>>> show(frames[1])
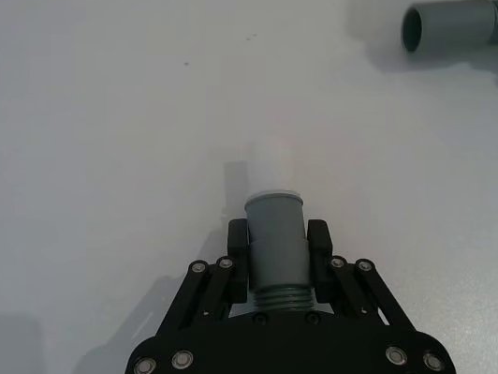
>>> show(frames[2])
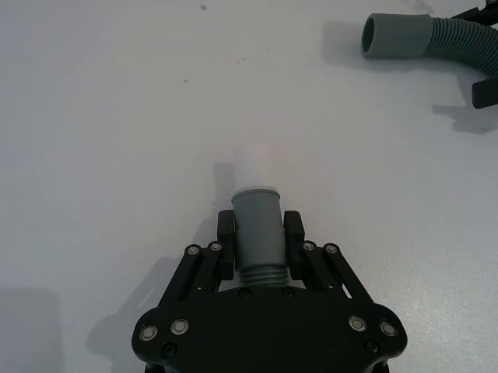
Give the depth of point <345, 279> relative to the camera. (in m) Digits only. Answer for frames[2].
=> 0.130
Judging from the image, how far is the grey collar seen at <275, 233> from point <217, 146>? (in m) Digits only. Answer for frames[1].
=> 0.071
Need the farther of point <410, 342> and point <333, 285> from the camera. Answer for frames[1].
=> point <333, 285>
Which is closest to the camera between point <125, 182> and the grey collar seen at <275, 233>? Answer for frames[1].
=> grey collar seen at <275, 233>
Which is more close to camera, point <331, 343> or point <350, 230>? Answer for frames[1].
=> point <331, 343>
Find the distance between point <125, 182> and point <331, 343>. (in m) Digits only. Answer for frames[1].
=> 0.132
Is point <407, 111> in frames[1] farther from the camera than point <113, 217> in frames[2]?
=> yep
